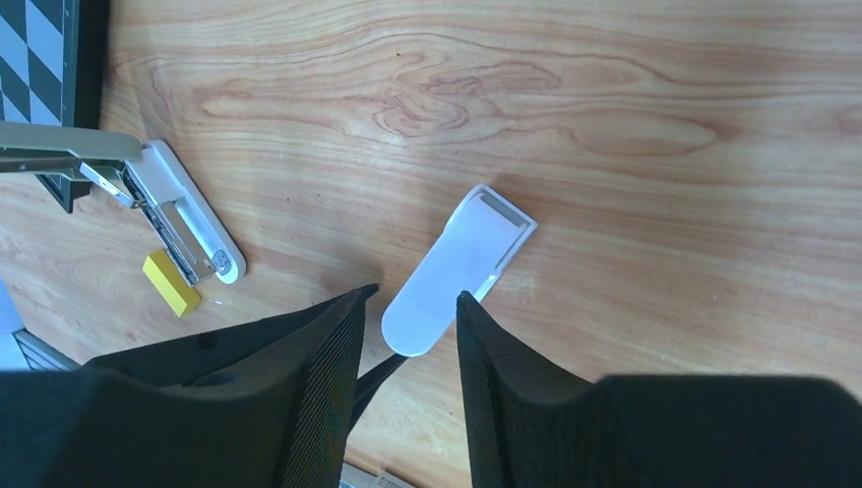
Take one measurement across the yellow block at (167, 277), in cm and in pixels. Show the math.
Actual size ≈ 5.4 cm
Endpoints: (149, 254), (192, 310)
Size in pixels = sqrt((192 - 149)^2 + (310 - 254)^2) = 71 px
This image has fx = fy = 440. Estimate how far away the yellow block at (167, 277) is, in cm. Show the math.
Distance from the camera = focal length * actual size / size in pixels = 440 * 5.4 / 71 = 33.5 cm
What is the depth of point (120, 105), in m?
0.30
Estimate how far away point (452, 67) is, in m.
0.17
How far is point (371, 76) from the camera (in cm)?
18.8
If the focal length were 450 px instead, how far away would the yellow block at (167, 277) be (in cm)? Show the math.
Distance from the camera = focal length * actual size / size in pixels = 450 * 5.4 / 71 = 34.2 cm
